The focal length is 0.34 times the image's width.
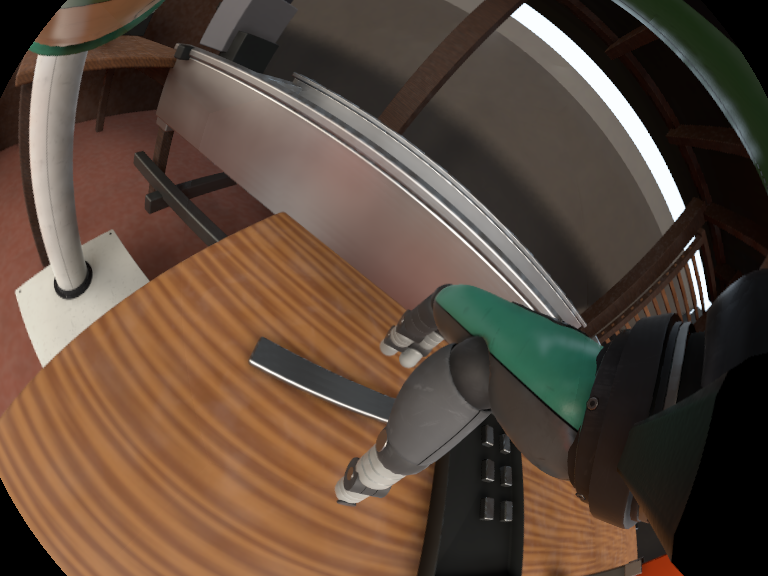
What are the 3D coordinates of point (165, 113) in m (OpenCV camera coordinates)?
(-0.911, -0.728, 0.619)

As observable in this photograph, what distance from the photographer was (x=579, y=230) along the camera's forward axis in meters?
3.378

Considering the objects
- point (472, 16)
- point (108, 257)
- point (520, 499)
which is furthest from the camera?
point (472, 16)

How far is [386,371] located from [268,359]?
0.509 feet

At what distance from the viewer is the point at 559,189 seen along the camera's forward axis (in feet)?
10.497

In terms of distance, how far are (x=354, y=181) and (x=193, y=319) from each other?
0.526 metres

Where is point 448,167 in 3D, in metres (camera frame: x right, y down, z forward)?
(0.988, -1.846, 3.579)

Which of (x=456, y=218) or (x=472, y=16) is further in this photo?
(x=472, y=16)

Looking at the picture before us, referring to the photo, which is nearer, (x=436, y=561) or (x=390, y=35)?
(x=436, y=561)

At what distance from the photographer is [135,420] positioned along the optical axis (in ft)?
0.377

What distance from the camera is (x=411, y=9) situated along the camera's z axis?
2.314 m

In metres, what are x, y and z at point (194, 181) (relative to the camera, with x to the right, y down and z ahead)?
(-0.926, -0.520, 0.948)

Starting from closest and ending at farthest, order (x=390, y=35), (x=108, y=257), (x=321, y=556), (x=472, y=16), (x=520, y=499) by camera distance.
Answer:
(x=321, y=556), (x=520, y=499), (x=108, y=257), (x=472, y=16), (x=390, y=35)

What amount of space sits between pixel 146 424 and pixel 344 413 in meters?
0.194

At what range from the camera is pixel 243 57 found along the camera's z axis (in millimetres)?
797

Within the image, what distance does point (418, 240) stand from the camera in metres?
0.655

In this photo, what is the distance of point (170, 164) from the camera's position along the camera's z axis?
127.1 centimetres

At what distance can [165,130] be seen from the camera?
26.90 inches

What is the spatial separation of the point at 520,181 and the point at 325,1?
4.685m

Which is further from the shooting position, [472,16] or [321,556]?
[472,16]

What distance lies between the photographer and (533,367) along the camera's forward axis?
0.217ft

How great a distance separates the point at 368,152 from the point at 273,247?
0.370m

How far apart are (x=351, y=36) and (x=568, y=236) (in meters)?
4.905
